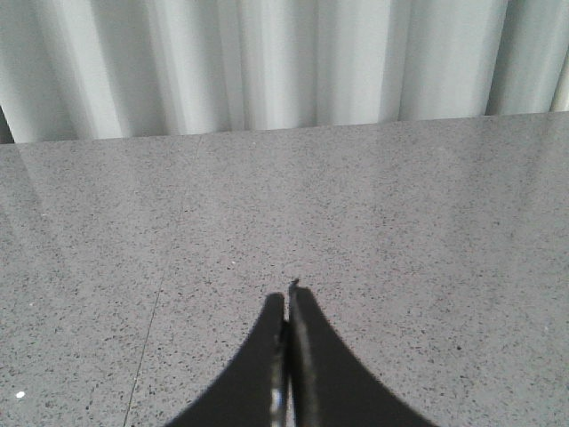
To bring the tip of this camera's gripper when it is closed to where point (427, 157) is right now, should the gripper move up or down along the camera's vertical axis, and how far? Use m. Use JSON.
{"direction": "up", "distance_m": 0.092}

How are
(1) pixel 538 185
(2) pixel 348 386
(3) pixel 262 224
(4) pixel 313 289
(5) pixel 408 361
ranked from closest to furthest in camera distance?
(2) pixel 348 386
(5) pixel 408 361
(4) pixel 313 289
(3) pixel 262 224
(1) pixel 538 185

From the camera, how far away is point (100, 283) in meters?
0.399

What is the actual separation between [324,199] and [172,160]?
0.733 ft

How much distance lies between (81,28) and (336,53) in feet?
1.133

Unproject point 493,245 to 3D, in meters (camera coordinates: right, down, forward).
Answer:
(0.203, 0.041, 0.423)

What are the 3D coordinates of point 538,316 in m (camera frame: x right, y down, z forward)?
(0.203, 0.089, 0.350)

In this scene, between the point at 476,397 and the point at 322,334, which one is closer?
the point at 322,334

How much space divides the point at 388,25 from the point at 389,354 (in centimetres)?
44.9

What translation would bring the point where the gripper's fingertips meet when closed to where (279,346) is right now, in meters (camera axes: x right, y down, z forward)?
(-0.003, -0.004, -0.031)

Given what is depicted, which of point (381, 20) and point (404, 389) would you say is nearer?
point (404, 389)

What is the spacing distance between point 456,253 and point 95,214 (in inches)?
15.06

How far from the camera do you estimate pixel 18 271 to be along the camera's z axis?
41.8 cm

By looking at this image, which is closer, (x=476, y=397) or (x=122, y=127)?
(x=476, y=397)

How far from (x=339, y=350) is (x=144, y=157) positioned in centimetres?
56.6

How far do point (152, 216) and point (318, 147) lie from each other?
0.820 ft

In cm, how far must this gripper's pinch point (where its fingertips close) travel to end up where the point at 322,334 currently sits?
2.9

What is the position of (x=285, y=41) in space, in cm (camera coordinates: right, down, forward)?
(0.6, -22.2, 60.3)

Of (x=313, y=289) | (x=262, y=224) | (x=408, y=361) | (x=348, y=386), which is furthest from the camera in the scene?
(x=262, y=224)

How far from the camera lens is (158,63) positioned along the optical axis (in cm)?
63.8

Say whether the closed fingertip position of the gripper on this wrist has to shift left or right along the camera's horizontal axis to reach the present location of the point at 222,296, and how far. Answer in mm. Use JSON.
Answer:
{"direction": "left", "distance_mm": 54}

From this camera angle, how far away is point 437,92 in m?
0.676

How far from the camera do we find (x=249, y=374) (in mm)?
75

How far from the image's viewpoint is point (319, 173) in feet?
1.798

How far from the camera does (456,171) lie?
21.33 inches

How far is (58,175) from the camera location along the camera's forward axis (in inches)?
22.48

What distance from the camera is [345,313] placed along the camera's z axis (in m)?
0.358
